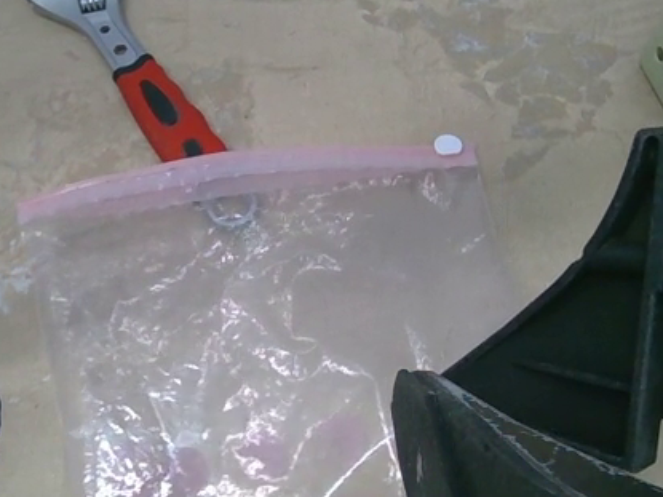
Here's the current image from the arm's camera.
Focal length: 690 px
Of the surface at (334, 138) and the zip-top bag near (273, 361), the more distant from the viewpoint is the surface at (334, 138).
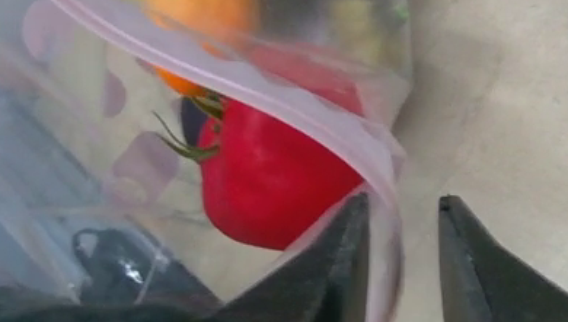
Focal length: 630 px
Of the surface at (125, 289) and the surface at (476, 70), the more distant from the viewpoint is the surface at (125, 289).
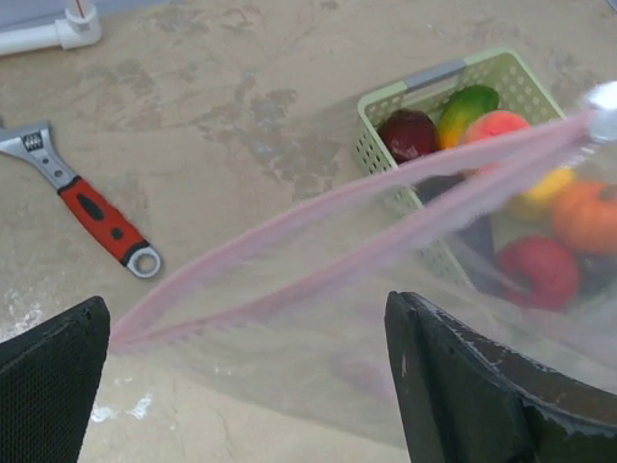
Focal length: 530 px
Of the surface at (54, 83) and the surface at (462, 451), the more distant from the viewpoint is the surface at (54, 83).
